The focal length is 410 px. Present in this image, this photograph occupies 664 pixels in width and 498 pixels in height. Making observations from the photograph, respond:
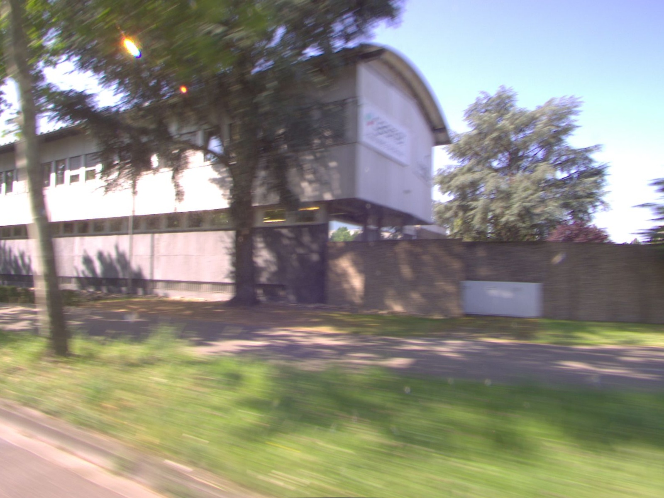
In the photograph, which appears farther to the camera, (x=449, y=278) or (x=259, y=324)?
(x=449, y=278)

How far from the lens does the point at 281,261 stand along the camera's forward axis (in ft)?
53.2

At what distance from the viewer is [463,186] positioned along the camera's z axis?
3688cm

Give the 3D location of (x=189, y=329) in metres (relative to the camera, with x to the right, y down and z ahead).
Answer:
(-3.47, 1.88, 9.91)

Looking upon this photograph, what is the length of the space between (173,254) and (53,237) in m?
14.5

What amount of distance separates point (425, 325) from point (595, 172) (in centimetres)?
3433

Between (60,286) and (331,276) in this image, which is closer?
(60,286)

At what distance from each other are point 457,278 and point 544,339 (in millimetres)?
4206

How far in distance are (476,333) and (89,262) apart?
2149 centimetres

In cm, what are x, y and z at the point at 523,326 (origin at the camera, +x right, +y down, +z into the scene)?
(527, 206, 1112)

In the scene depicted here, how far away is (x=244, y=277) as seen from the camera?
13.4 meters

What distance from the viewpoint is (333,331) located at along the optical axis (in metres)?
9.67

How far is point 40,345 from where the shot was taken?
6.54m

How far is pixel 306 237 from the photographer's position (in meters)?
15.7

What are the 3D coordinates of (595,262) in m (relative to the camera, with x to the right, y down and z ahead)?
(8.19, 0.40, 12.58)

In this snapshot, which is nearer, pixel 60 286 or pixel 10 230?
pixel 60 286

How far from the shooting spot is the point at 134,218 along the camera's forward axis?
68.9 feet

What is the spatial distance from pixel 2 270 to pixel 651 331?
1389 inches

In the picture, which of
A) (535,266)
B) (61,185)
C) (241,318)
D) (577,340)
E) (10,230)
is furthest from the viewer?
(10,230)

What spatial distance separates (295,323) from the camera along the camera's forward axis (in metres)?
10.9

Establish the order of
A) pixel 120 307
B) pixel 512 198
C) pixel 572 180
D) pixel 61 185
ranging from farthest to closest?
pixel 572 180 > pixel 512 198 > pixel 61 185 > pixel 120 307

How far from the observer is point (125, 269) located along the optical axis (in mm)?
21212

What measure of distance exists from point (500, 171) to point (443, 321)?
3236 cm
